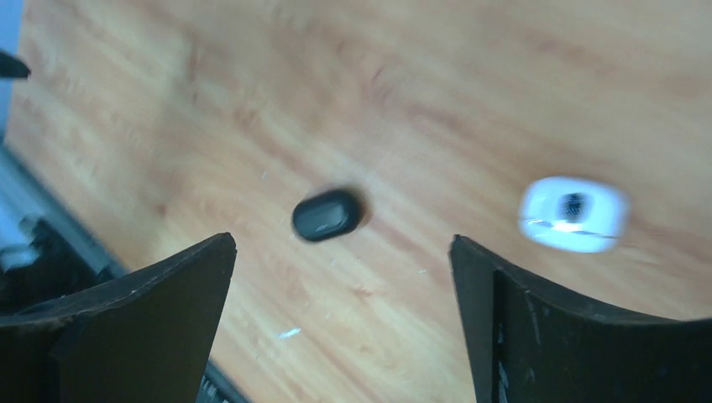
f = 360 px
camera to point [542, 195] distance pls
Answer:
22.9 centimeters
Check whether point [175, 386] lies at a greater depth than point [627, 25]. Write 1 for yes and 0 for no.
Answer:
0
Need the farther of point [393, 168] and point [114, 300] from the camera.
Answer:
point [393, 168]
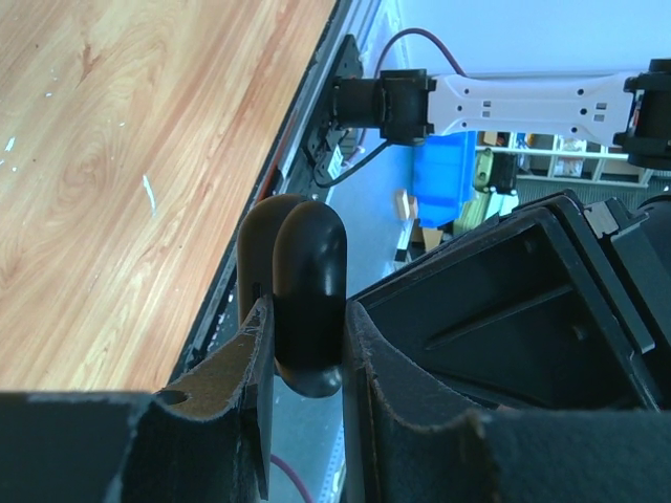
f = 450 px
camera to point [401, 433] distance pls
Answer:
6.1 centimeters
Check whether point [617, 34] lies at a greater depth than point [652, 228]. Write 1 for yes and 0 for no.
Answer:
1
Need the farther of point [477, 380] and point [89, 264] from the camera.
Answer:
point [89, 264]
